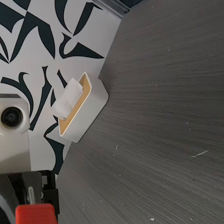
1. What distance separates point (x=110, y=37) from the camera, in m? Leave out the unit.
0.826
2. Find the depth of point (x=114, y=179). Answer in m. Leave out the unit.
0.459
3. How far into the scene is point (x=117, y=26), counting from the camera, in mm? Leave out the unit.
835
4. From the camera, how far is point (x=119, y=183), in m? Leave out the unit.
0.444
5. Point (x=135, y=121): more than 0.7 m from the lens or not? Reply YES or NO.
NO
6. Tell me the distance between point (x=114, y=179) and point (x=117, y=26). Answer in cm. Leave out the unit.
56.2
